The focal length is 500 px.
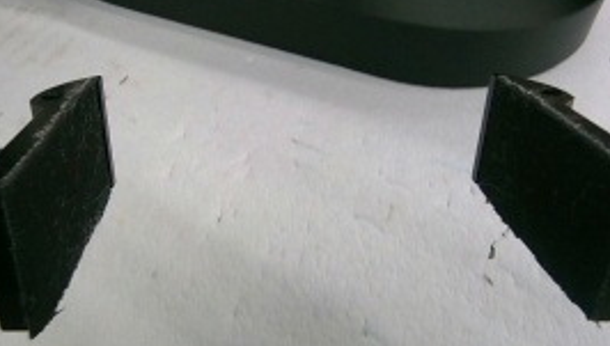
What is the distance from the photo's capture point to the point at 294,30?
8.38 inches

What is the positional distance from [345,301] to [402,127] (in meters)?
0.076

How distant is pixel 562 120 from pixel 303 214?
0.096 m

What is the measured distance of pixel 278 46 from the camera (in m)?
0.224

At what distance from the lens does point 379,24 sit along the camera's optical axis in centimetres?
19.5

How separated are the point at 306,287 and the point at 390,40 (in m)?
0.104

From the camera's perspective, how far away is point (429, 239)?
16.6 centimetres

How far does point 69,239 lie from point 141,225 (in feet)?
0.262

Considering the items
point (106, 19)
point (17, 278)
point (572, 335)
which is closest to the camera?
point (17, 278)

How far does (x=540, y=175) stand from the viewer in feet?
0.313

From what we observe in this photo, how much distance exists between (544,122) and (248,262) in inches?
3.78

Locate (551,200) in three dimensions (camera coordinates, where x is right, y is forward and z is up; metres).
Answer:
(0.043, 0.093, -0.005)

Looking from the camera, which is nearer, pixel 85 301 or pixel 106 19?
pixel 85 301

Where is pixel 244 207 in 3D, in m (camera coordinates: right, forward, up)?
(-0.021, 0.171, -0.012)

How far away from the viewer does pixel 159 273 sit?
0.154 metres

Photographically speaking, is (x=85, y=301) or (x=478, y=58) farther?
(x=478, y=58)

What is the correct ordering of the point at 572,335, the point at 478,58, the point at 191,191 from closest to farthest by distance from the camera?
the point at 572,335 < the point at 191,191 < the point at 478,58

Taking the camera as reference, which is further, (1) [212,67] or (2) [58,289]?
(1) [212,67]

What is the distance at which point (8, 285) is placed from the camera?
0.070 m

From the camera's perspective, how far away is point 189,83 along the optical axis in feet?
0.685

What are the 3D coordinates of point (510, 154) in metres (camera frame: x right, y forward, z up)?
(0.041, 0.104, 0.004)

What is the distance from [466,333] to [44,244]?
115 millimetres

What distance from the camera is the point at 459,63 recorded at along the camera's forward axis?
20.1 cm
